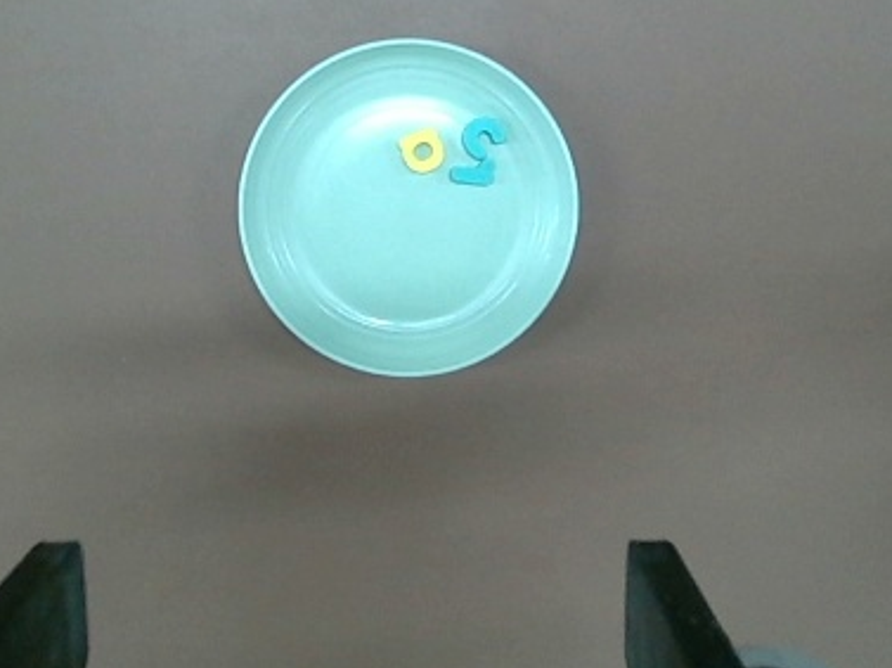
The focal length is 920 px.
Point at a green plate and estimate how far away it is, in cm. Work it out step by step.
Position in the image: (405, 233)
Opposite edges: (240, 208), (578, 208)
Size in the image = 578 − 240 = 338 px
Real size ≈ 19.8 cm
Distance from the camera = focal length × real size / size in the image = 920 × 19.8 / 338 = 53.9 cm
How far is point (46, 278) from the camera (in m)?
0.548
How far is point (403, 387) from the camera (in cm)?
57.0
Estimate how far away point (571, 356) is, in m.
0.576
